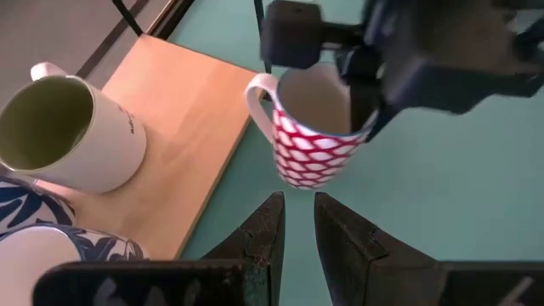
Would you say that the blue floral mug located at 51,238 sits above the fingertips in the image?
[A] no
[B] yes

A

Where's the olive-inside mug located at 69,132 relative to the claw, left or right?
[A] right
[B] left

B

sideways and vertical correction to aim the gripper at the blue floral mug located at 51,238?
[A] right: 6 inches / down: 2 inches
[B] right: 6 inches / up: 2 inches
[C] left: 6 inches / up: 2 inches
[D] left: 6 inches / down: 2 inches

D

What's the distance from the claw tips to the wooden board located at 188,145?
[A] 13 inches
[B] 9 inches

B

